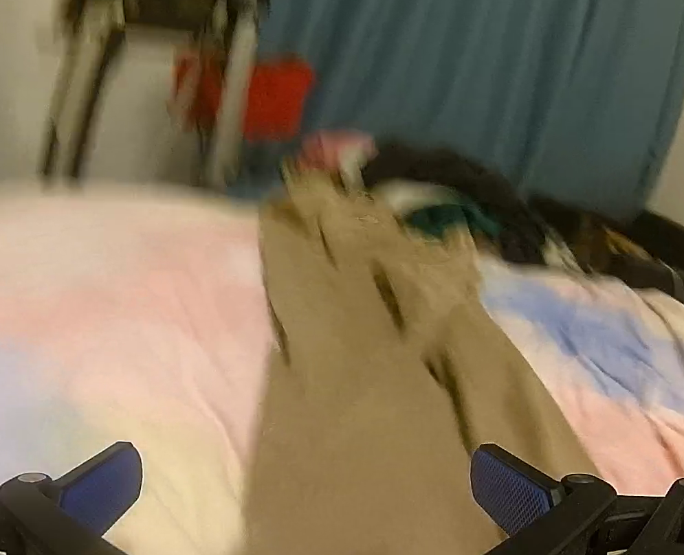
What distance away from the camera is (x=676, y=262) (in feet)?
5.379

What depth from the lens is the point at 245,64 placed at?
1.059 m

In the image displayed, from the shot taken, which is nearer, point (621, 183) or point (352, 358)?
point (352, 358)

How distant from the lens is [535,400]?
1.364 ft

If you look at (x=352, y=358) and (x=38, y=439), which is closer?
(x=38, y=439)

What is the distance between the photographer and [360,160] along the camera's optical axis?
140.3 cm

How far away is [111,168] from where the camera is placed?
5.287ft

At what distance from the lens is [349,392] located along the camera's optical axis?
0.381 meters

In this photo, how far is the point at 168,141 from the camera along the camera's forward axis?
1.587 meters

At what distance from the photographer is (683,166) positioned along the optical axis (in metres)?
1.782

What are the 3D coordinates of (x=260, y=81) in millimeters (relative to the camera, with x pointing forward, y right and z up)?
(1227, -199, 502)

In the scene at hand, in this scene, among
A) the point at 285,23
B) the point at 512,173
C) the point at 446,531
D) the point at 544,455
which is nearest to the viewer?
the point at 446,531

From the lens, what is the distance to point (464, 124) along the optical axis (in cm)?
173.2

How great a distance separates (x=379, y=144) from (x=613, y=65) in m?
1.108

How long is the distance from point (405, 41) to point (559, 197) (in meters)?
0.855

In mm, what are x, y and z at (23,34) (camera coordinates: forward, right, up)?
(1360, -1065, 869)

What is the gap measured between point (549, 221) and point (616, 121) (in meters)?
0.525

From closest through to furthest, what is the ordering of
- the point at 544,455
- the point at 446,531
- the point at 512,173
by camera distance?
the point at 446,531 → the point at 544,455 → the point at 512,173

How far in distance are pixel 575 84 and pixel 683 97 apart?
1.926 ft

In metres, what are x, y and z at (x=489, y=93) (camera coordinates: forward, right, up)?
(1.696, 0.527, 0.659)

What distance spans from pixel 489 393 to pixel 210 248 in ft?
1.096

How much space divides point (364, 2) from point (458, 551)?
1.628 metres
